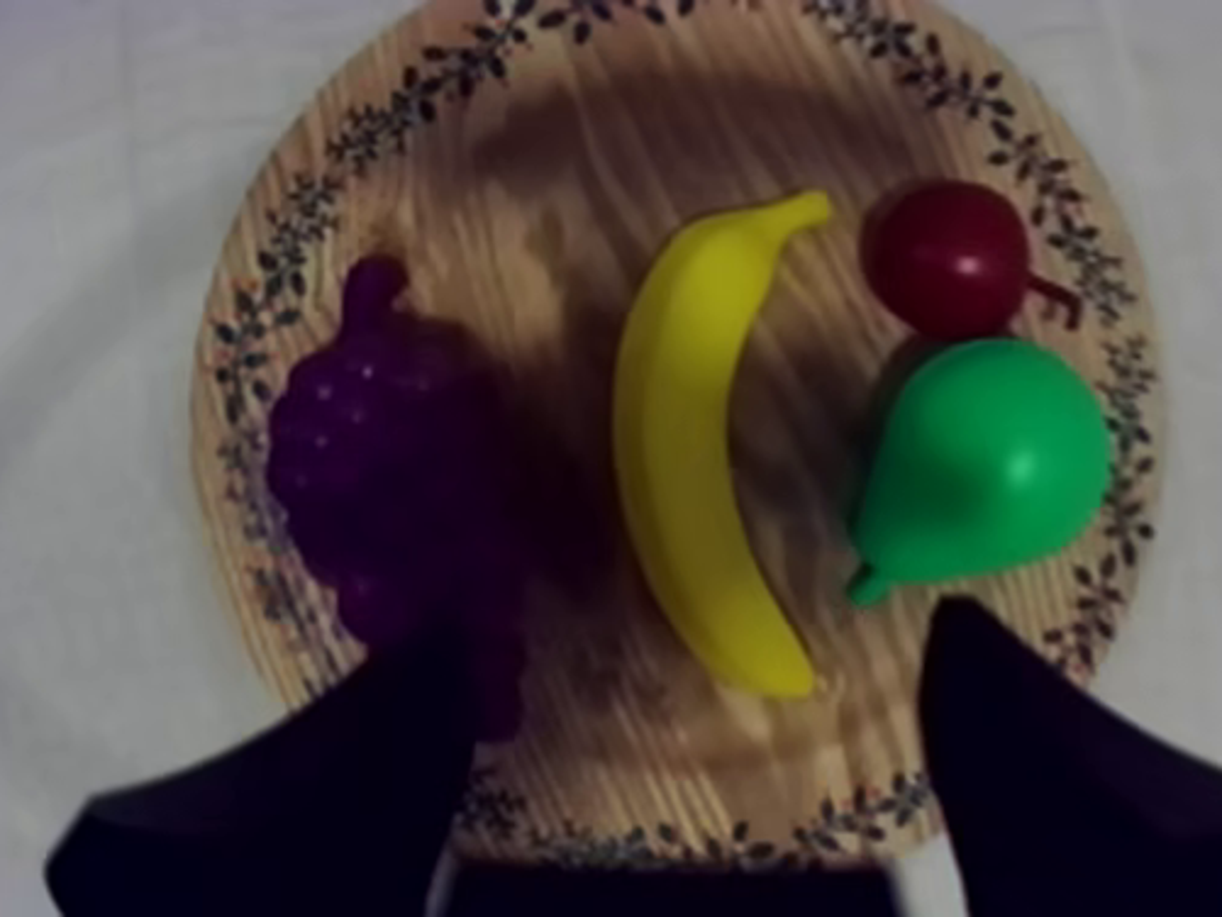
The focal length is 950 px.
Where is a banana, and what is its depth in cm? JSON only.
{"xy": [708, 464], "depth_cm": 24.8}
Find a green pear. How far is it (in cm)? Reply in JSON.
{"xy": [981, 464], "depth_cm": 24.2}
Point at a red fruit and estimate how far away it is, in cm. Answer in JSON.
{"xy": [945, 254], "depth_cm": 24.8}
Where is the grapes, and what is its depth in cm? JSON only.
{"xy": [391, 501], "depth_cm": 21.9}
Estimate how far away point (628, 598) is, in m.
0.28
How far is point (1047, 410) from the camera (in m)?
0.24
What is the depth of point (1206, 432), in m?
0.31
